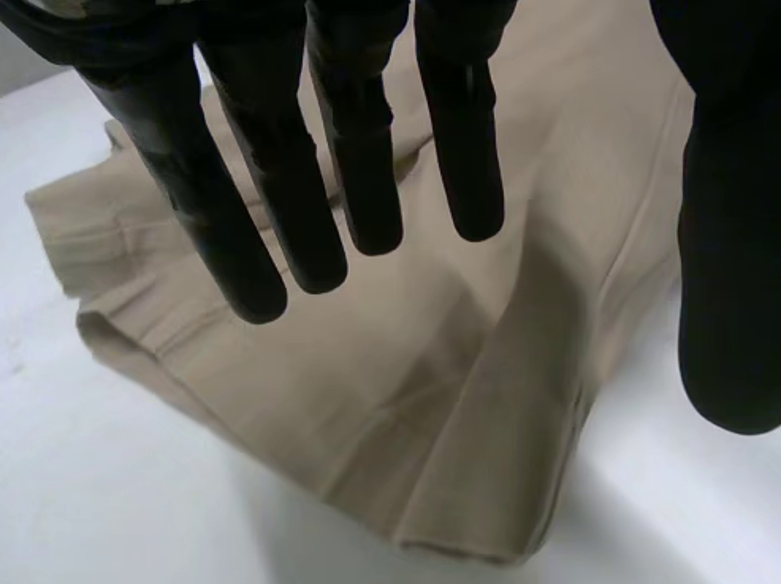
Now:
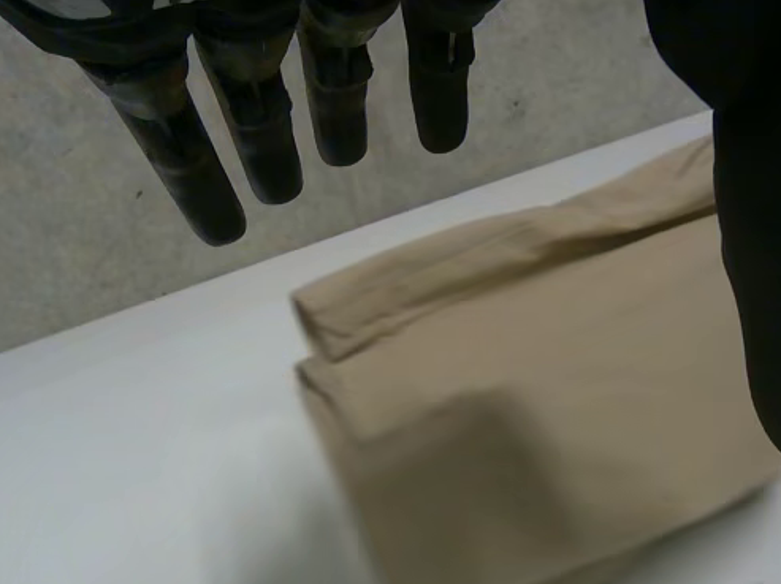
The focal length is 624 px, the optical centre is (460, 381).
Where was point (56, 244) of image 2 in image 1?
out of view
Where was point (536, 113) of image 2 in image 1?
out of view
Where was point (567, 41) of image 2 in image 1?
out of view
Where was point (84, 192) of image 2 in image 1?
out of view
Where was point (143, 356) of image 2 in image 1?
[14, 133]
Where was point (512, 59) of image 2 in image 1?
out of view
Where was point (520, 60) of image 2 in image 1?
out of view
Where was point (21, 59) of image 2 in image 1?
out of view
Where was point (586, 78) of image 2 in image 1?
out of view
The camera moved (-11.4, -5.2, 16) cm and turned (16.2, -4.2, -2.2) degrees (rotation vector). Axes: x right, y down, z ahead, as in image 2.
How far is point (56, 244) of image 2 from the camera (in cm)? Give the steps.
In image 1: out of view, so can't triangulate
Depth ~ 58.5 cm
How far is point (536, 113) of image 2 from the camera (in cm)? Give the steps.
In image 1: out of view, so can't triangulate
Depth ~ 74.2 cm
